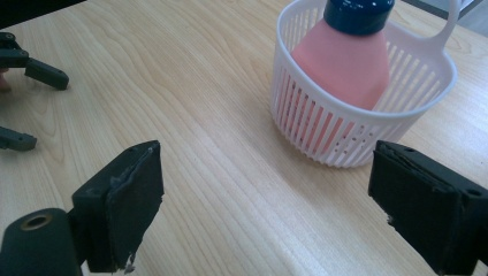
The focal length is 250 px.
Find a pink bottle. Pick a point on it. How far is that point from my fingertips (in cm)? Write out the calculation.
Where the fingertips would meet: pixel (263, 152), depth: about 11.2 cm
Pink bottle: pixel (340, 54), depth: about 16.0 cm
Ahead = object depth - fingertip depth = 16.0 - 11.2 = 4.8 cm
Right of the fingertips: about 5.3 cm
Down from the fingertips: about -6.0 cm
Distance = sqrt(ahead^2 + right^2 + down^2) = sqrt(4.8^2 + 5.3^2 + (-6.0)^2) = 9.3 cm
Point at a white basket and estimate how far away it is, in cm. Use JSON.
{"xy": [311, 113], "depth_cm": 17.9}
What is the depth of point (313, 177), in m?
0.223
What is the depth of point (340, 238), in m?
0.194
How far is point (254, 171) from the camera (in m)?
0.228
